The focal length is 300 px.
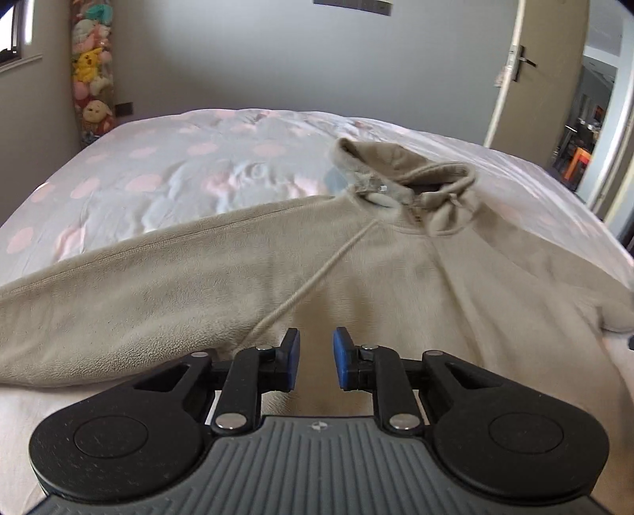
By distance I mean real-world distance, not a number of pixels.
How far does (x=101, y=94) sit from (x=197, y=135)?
1260mm

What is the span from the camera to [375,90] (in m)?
1.476

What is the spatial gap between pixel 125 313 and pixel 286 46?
63.88 inches

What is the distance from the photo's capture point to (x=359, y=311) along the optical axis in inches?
11.55

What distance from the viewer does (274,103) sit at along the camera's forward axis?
4.947ft

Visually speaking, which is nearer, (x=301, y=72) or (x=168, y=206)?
(x=168, y=206)

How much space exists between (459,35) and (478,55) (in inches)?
6.82

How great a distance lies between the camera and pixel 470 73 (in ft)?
4.408

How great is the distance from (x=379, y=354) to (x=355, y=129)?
827 mm

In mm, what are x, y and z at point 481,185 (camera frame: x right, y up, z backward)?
(407, 198, -644)

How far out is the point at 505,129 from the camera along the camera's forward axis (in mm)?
1456

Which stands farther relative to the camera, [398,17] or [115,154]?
[398,17]

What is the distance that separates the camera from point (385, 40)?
4.184 ft

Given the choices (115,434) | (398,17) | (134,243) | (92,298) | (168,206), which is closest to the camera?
(115,434)

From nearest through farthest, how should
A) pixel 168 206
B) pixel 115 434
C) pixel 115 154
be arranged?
pixel 115 434, pixel 168 206, pixel 115 154

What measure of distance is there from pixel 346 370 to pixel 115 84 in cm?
205.0

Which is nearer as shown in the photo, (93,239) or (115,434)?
(115,434)

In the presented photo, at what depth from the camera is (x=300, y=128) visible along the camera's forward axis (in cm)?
75.0

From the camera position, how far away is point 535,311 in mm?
312

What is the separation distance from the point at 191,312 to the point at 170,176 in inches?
13.73

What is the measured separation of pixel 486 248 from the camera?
398mm

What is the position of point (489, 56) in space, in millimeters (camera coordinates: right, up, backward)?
(1048, 1270, -1245)

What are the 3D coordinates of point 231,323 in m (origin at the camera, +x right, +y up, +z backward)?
(-0.074, -0.051, -0.243)
